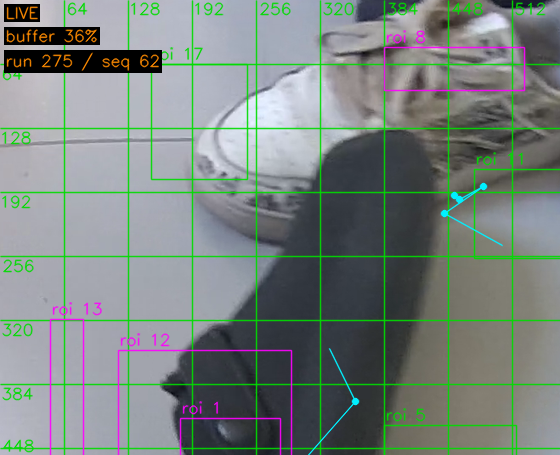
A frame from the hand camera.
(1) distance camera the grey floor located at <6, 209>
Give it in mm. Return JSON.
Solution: {"estimate_mm": 409}
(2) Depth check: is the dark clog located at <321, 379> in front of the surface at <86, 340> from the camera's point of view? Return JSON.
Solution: {"estimate": true}
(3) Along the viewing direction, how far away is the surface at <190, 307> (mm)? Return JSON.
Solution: {"estimate_mm": 383}
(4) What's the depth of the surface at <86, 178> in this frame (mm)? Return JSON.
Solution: {"estimate_mm": 422}
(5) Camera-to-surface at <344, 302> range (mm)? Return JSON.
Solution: {"estimate_mm": 275}
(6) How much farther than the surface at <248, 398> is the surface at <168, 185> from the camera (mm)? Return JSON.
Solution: {"estimate_mm": 158}
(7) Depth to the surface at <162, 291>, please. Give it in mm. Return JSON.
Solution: {"estimate_mm": 387}
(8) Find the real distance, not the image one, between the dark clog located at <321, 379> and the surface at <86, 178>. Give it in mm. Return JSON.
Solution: {"estimate_mm": 241}
